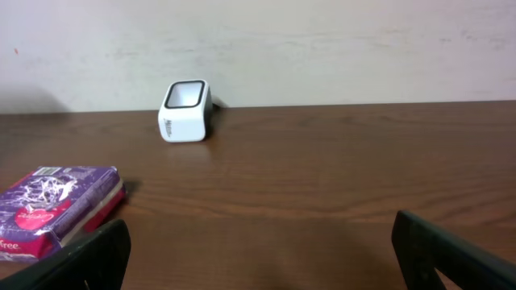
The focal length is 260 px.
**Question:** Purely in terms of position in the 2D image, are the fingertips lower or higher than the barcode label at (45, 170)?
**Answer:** Lower.

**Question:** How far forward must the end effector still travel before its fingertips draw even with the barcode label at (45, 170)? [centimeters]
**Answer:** 23 cm.

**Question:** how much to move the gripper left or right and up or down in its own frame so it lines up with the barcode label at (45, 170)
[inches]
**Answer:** Left by 11 in, then down by 4 in.

